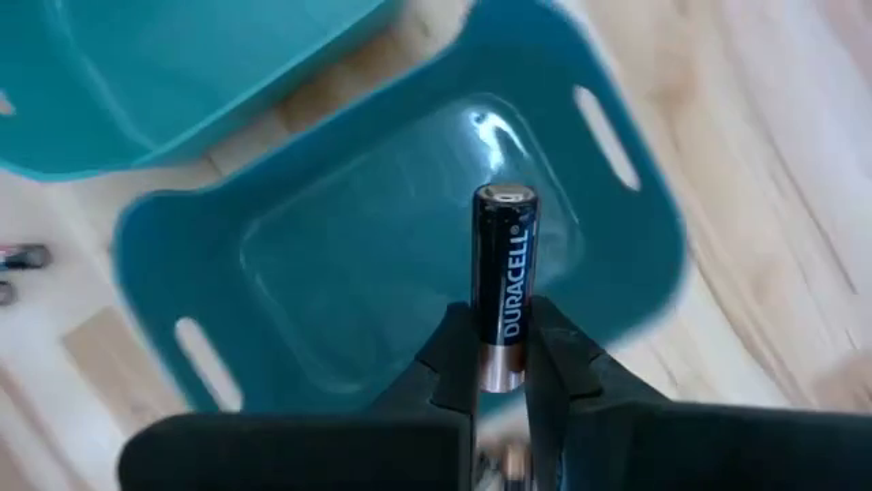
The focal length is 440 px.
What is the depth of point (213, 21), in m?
0.23
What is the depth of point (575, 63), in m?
0.18
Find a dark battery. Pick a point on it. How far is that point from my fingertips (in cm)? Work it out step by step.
Where the fingertips would meet: pixel (482, 324), depth ≈ 10.9 cm
Dark battery: pixel (503, 278), depth ≈ 8.9 cm
Ahead = object depth − fingertip depth = 8.9 − 10.9 = -2.0 cm
Right of the fingertips ≈ 0.2 cm
Down from the fingertips ≈ -1.3 cm
Straight-line distance = √(ahead² + right² + down²) = √((-2.0)² + 0.2² + (-1.3)²) = 2.4 cm
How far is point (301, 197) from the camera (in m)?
0.24
